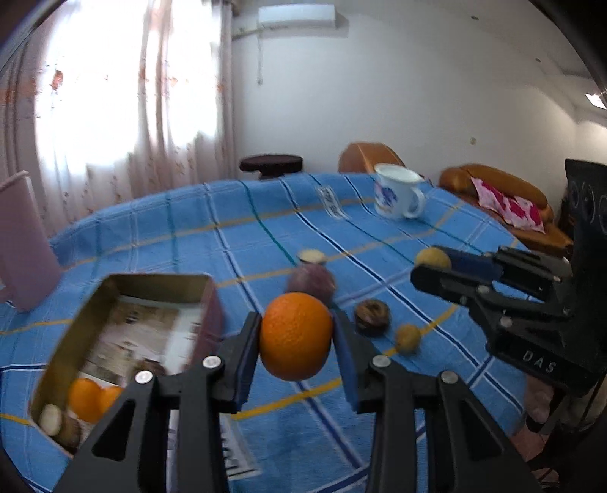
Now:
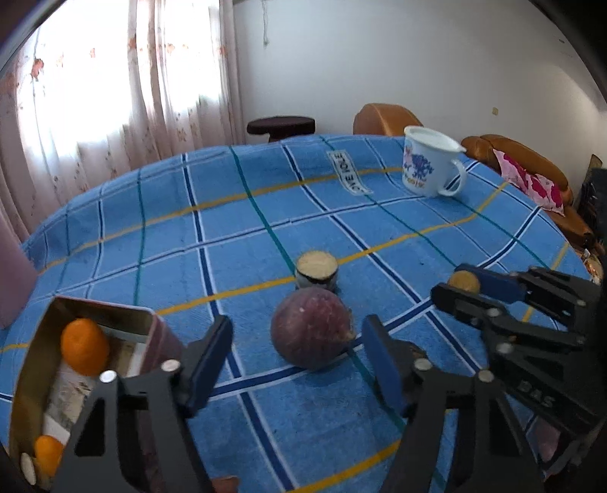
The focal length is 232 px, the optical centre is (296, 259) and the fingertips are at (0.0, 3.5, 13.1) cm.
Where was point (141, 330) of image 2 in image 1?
[193, 296]
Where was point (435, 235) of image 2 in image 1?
[397, 244]
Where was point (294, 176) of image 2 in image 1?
[291, 205]
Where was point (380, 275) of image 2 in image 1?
[355, 267]
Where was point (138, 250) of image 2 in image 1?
[170, 254]
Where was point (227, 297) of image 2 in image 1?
[250, 279]
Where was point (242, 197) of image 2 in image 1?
[252, 219]
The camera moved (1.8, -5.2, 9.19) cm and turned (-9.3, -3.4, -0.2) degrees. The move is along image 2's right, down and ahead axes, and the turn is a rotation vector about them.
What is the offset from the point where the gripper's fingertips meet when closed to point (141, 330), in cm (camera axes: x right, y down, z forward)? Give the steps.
Match in image 1: (193, 296)
Lens distortion: too large to triangulate
Estimated depth ≈ 14.4 cm
Right of the camera ≈ -12.0 cm
Down from the camera ≈ 5.5 cm
Offset = (right, down, depth) - fingertips = (-12.0, 5.5, 14.4) - (0.0, 3.5, 13.1) = (-12.0, 2.0, 1.3) cm
Between the fingers? no
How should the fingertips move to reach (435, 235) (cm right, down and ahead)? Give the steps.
Match in image 1: (397, 244)
Lens distortion: noticeable, but triangulation still works here
With the camera's turn undone = (397, 244) rotated by (9.3, 3.4, 0.2) degrees = (417, 205)
Shift in y = 205 - 235 = -30 px
Pixels from centre = 205 - 259 = -54 px
Depth = (focal length * move down - pixels from centre * move ahead) / shift = (232 * (-5.2) - (-54) * 9.19) / (-30) = (-1206.4 - (-496.26)) / (-30) = -710.14 / (-30) = 23.7 cm
Right of the camera ≈ 16.2 cm
Down from the camera ≈ -2.8 cm
Offset = (right, down, depth) - fingertips = (16.2, -2.8, 23.7) - (0.0, 3.5, 13.1) = (16.2, -6.3, 10.6) cm
Between the fingers? no
